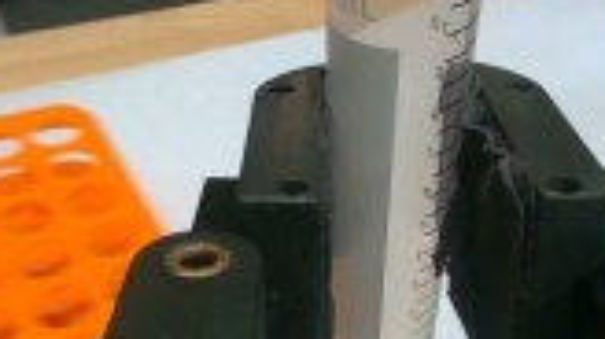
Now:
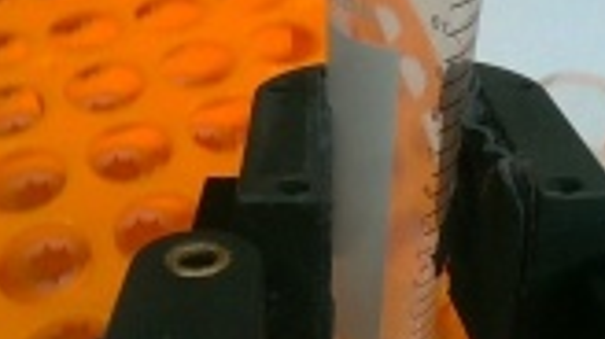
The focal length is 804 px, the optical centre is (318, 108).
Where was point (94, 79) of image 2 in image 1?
out of view
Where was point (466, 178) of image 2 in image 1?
on the gripper
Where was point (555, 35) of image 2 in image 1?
hidden
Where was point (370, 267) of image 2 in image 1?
moved
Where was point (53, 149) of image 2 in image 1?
out of view
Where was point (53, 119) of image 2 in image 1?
out of view
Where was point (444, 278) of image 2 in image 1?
on the gripper
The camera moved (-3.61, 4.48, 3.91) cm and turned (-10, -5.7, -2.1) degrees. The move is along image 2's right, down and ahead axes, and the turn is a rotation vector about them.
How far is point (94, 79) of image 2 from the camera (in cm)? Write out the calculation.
Same point in image 1: out of view, so can't triangulate
Estimated depth ≈ 19.4 cm
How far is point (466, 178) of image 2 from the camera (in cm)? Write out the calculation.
Same point in image 1: it moves with the camera, so can't triangulate
Estimated depth ≈ 9.1 cm
